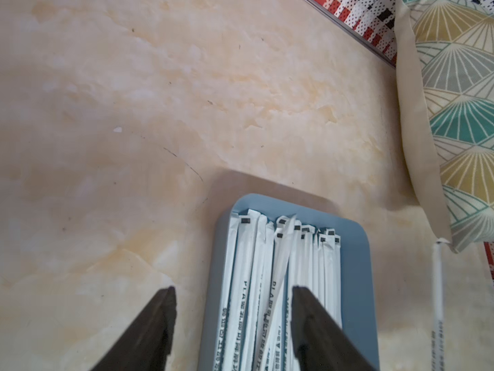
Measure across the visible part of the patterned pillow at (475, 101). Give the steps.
Actual span: about 34.1 cm
Edge pixels: (475, 4), (475, 241)
Apparent span = 241 - 4 = 237 px
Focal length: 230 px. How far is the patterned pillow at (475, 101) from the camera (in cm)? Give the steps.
Depth = focal length * actual span / apparent span = 230 * 34.1 / 237 = 33.1 cm
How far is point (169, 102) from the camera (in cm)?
22.8
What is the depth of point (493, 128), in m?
0.308
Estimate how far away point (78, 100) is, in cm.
18.9
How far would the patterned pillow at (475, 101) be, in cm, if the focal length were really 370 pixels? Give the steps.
Depth = focal length * actual span / apparent span = 370 * 34.1 / 237 = 53.2 cm
